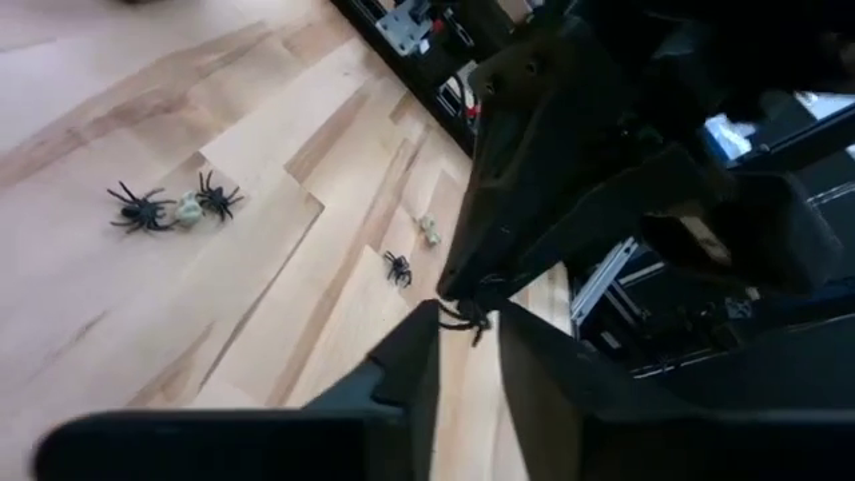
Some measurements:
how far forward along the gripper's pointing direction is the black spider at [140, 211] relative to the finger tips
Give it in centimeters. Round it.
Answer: 12 centimeters.
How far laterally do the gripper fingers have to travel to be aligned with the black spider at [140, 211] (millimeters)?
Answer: 164 millimeters left.
